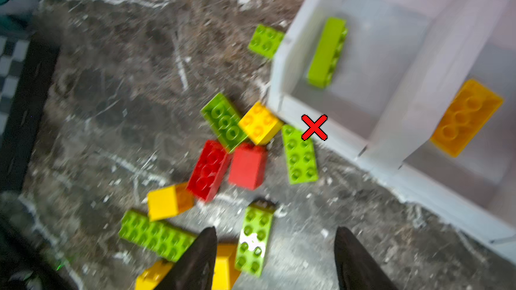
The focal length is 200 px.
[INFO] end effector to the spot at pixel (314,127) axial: 4 in.
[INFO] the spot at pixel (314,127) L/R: Right.
